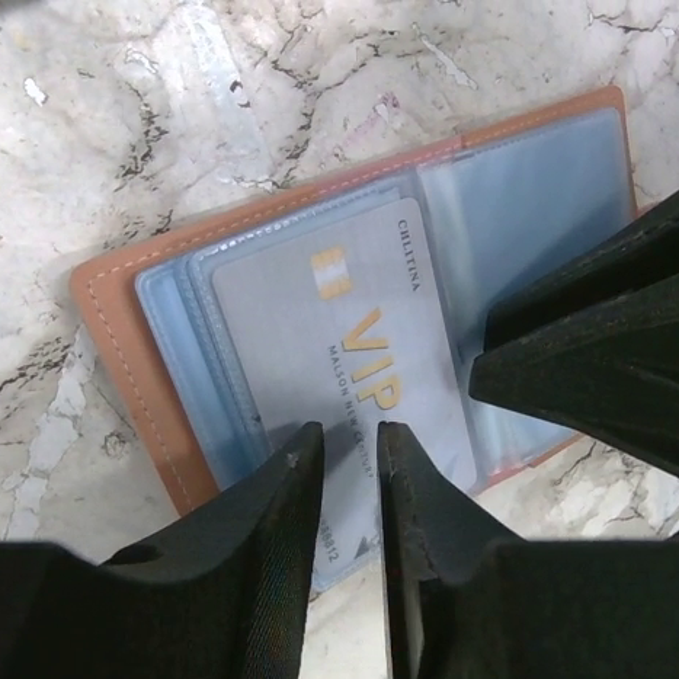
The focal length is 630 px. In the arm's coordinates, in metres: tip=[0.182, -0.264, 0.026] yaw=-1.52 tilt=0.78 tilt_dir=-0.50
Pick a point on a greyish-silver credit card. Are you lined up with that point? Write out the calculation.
Greyish-silver credit card: pixel (329, 298)
Where the gripper would land if it went straight down: (337, 427)
Error right in the picture ≈ -0.001 m
Error up in the picture ≈ 0.031 m
Picture right, in the arm's axes = (cos(yaw), sin(yaw)) = (cos(-1.52), sin(-1.52)) = (0.051, -0.999)
Picture up, in the arm's axes = (-sin(yaw), cos(yaw)) = (0.999, 0.051)
Move = error right * picture right + error up * picture up = -0.001 * (0.051, -0.999) + 0.031 * (0.999, 0.051) = (0.031, 0.003) m
Target = tip + move = (0.182, -0.264) + (0.031, 0.003) = (0.213, -0.261) m
Length of the move = sqrt(0.031^2 + 0.003^2) = 0.031 m
Lined up (within 0.02 m)? 0.031 >= 0.02, so no
